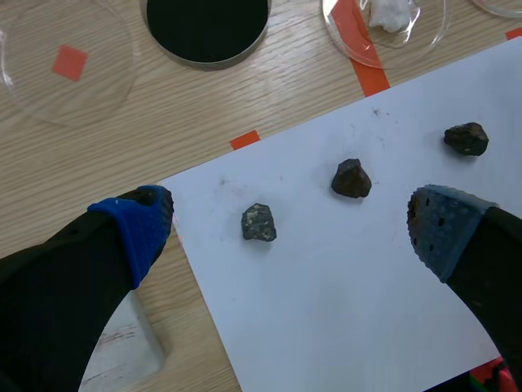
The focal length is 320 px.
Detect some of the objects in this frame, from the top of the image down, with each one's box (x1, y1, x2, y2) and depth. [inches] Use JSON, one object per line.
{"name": "clear petri dish", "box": [322, 0, 451, 69], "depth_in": 8.9}
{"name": "clear petri dish", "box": [2, 0, 135, 127], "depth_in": 8.6}
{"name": "orange tape", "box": [331, 0, 390, 96], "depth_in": 8.9}
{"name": "black round disc", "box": [147, 0, 269, 63], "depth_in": 8.6}
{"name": "white paper sheet", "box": [163, 38, 522, 392], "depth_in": 8.8}
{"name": "orange tape", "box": [52, 45, 87, 82], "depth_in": 8.6}
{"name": "dark rock", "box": [444, 122, 489, 156], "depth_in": 8.3}
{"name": "orange tape", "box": [231, 130, 260, 150], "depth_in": 8.8}
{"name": "dark rock", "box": [331, 159, 372, 198], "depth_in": 8.2}
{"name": "dark rock", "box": [241, 203, 276, 242], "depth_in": 8.0}

